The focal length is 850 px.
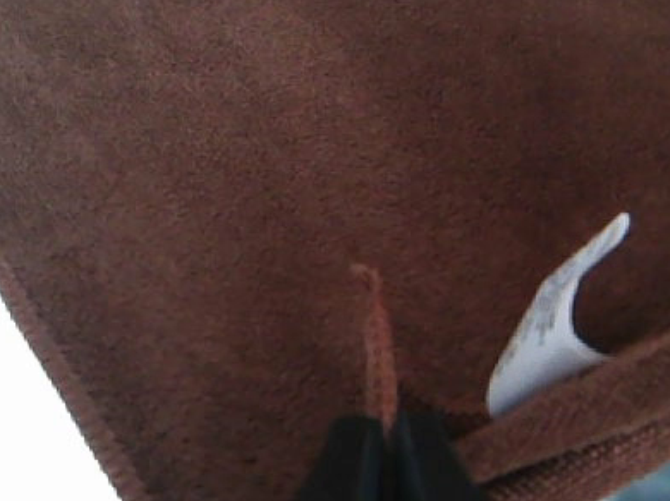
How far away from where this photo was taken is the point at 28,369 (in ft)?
1.053

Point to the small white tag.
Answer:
(552, 321)

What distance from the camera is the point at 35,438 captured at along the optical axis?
0.326m

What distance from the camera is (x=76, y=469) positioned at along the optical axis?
1.079 ft

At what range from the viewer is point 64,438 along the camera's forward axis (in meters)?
0.327

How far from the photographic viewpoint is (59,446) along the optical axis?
327 millimetres

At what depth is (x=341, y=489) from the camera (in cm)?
9.5
